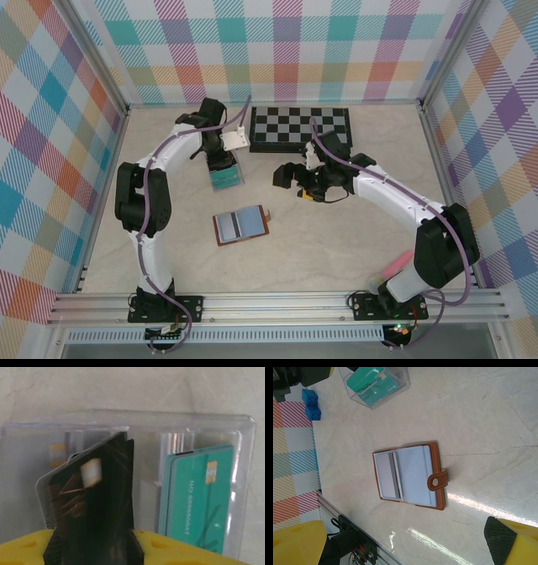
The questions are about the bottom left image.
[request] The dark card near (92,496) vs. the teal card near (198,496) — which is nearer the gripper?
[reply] Among the dark card near (92,496) and the teal card near (198,496), the end effector's fingertips are closer to the dark card.
